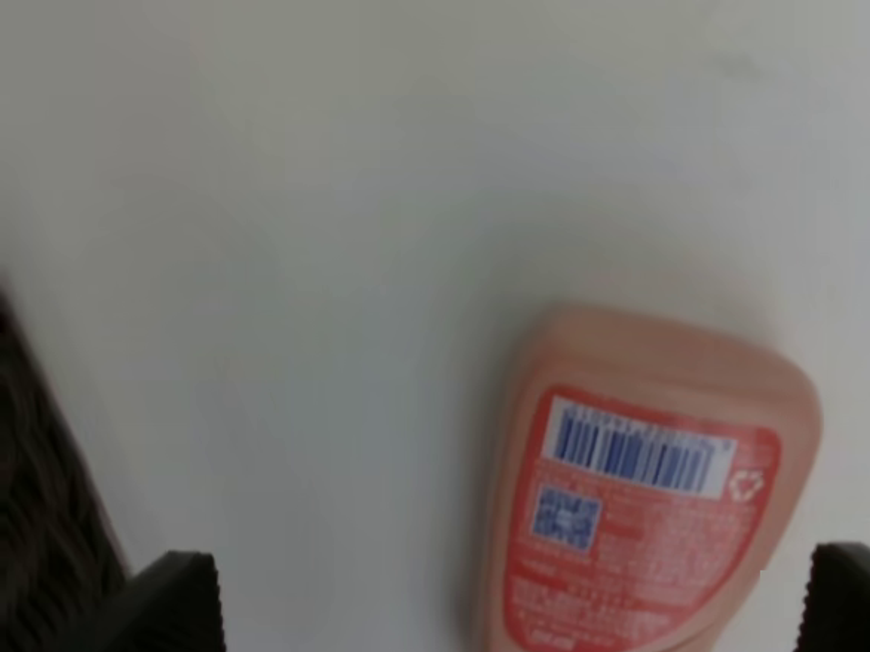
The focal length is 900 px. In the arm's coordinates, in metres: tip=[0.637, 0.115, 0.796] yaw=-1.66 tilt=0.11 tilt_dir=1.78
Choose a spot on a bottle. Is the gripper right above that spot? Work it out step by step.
Bottle: pixel (639, 520)
Spot straight below the gripper: (527, 414)
Error right in the picture ≈ 0.021 m
Error up in the picture ≈ -0.015 m
Picture right, in the arm's axes = (cos(yaw), sin(yaw)) = (cos(-1.66), sin(-1.66)) = (-0.089, -0.996)
Picture up, in the arm's axes = (-sin(yaw), cos(yaw)) = (0.996, -0.089)
Move = error right × picture right + error up × picture up = 0.021 × (-0.089, -0.996) + (-0.015) × (0.996, -0.089) = (-0.017, -0.020) m
New position = tip + move = (0.637, 0.115) + (-0.017, -0.020) = (0.620, 0.095) m
Distance to move = √((-0.017)² + (-0.020)²) = 0.026 m
Lined up (within 0.02 m)? 0.026 ≥ 0.02, so no
